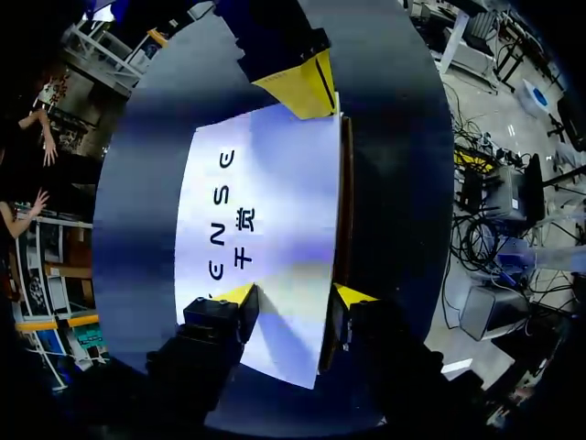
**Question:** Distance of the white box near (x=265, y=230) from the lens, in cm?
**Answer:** 10.6

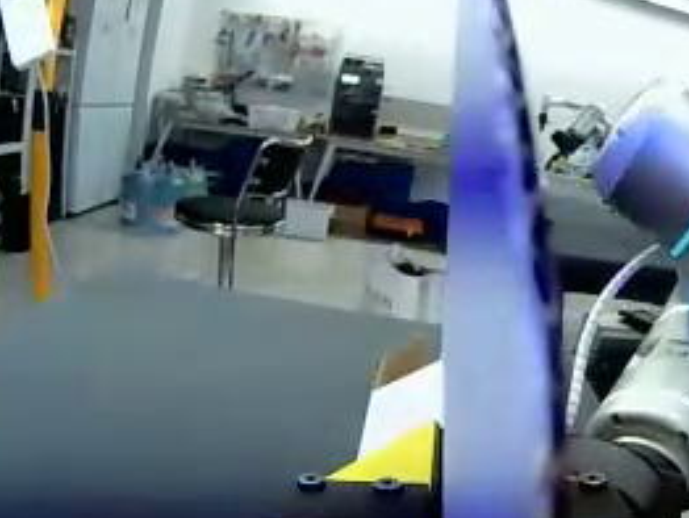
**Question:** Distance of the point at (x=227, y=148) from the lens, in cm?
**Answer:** 453.0

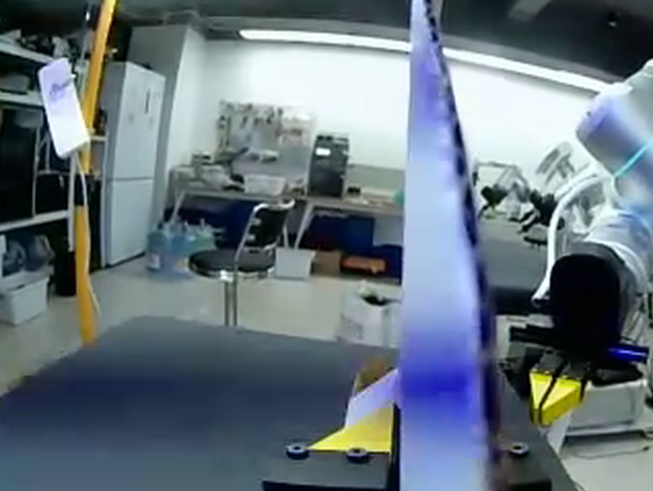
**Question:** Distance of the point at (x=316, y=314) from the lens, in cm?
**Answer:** 321.0

